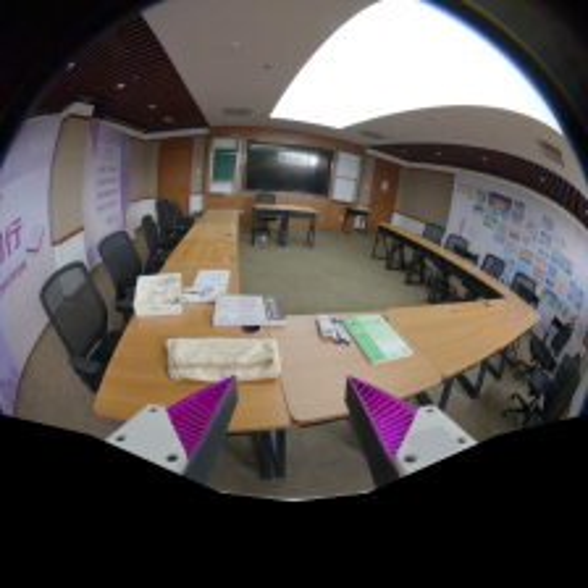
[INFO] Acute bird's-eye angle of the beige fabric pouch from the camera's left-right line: 11 degrees
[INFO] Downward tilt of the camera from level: 28 degrees
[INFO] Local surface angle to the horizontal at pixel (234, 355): 6 degrees
